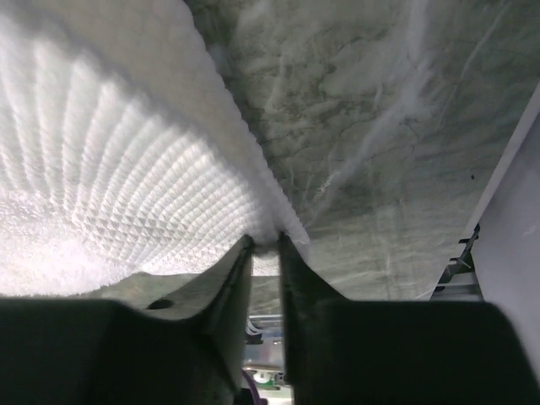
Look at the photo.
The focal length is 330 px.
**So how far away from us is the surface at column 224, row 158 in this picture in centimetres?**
9.3 cm

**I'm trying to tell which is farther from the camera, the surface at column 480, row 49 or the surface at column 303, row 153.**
the surface at column 303, row 153

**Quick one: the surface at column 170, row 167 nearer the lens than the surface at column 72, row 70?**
nope

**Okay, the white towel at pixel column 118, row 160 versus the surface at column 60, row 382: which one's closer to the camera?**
the surface at column 60, row 382

